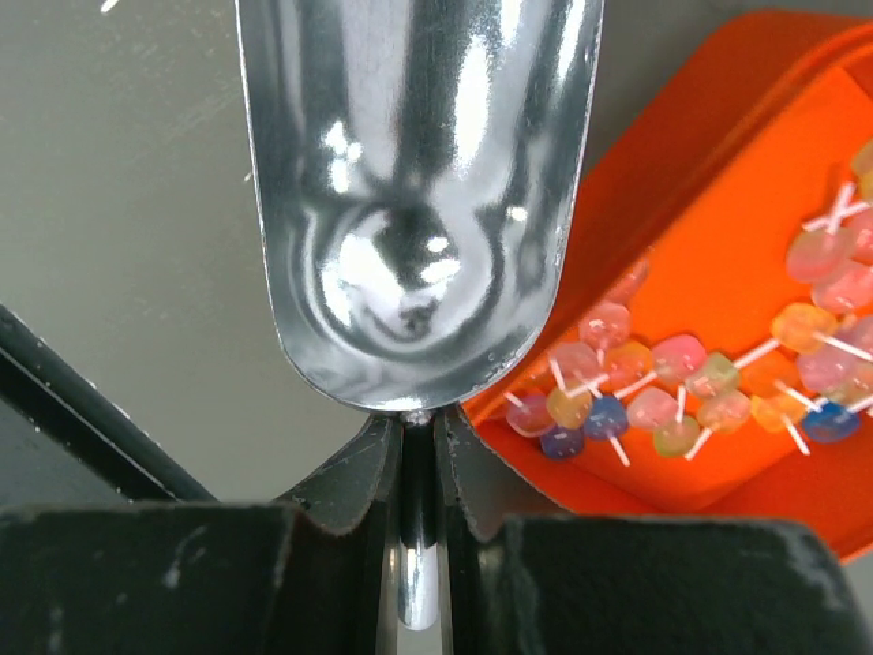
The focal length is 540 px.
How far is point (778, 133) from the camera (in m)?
0.184
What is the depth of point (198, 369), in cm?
23.8
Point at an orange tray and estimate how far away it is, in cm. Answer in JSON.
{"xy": [741, 150], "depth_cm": 13.2}
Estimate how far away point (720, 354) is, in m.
0.234
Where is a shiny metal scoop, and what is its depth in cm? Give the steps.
Location: (416, 126)
Edges: (259, 205), (572, 205)
Apparent size = 572 - 259 = 313 px
Real size ≈ 6.3 cm
Distance from the camera = focal length × real size / apparent size = 540 × 6.3 / 313 = 10.9 cm
